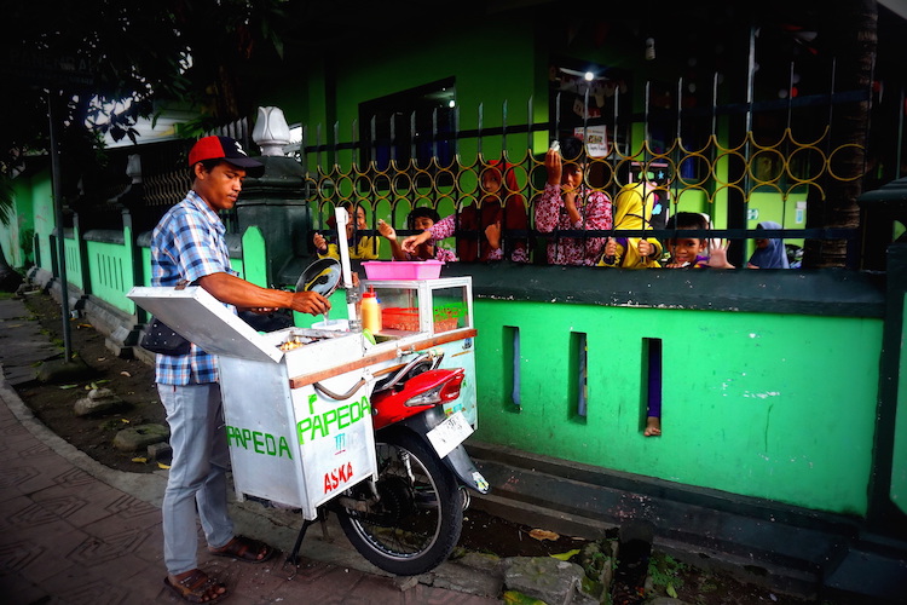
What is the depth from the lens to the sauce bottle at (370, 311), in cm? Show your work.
Opposite edges: (370, 286), (372, 335)
Actual size parallel to the image plane ~ 28.5 cm
Size in the image = sqrt((372 - 370)**2 + (335 - 286)**2) = 49 px
Focal length ~ 570 px
Distance = focal length * actual size / size in the image = 570 * 28.5 / 49 = 331.5 cm
